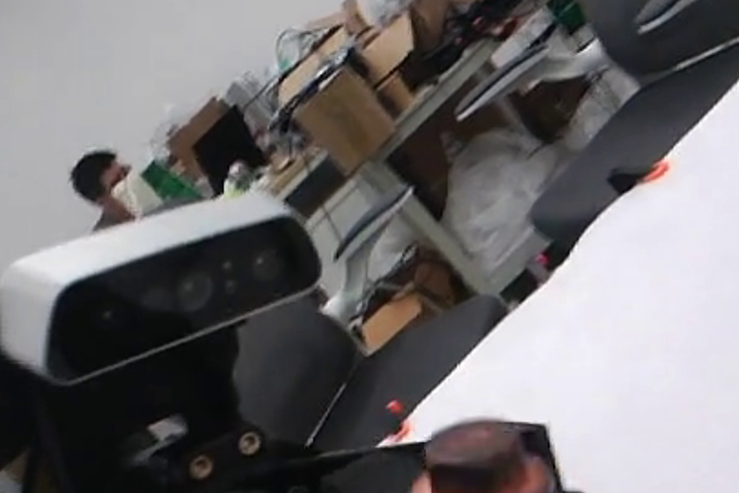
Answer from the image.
Do you know how wide the cardboard box at [341, 117] is, in m? Leave out the unit.
Answer: 0.22
How far back from the lens is the cardboard box at [341, 117], in m? Leave out the unit.
Answer: 2.39
